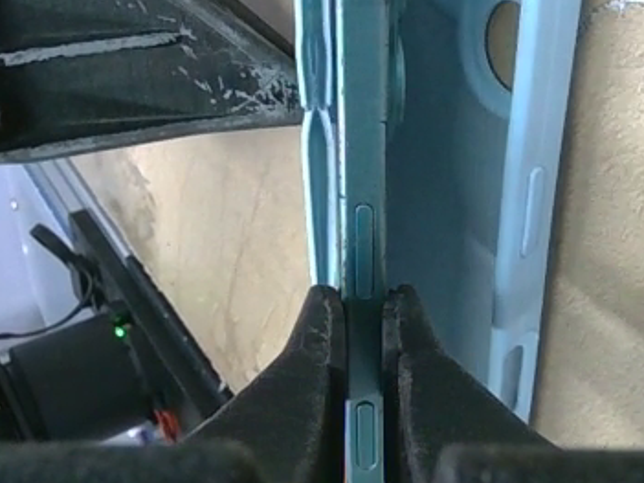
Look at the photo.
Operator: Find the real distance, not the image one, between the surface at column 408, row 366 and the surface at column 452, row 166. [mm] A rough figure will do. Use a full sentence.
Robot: The segment joining the surface at column 408, row 366 and the surface at column 452, row 166 has a length of 67 millimeters.
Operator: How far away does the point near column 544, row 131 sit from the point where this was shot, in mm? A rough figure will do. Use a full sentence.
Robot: The distance from the camera to the point near column 544, row 131 is 129 millimeters.
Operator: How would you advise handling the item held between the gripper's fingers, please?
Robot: Please keep a gentle, steady grip on its narrow edge so that it doesn't bend or slip.
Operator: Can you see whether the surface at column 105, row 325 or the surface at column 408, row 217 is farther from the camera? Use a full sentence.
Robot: From the camera's viewpoint, the farther of the surface at column 105, row 325 and the surface at column 408, row 217 is the surface at column 105, row 325.
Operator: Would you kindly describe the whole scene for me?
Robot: A dark gripper is holding a light blue object with raised edges and cutouts above a tan surface. A scuffed black part reaches in from the upper left. At the lower left there is dark equipment with a cable and a small green light.
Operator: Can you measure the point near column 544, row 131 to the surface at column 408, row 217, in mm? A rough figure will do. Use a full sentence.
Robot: A string stretched from the point near column 544, row 131 to the surface at column 408, row 217 would measure 51 millimeters.
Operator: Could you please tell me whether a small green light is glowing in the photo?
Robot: Yes, a small green light is glowing on the dark device at the lower left.
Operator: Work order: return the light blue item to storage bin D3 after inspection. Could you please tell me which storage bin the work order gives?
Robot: Bin D3.
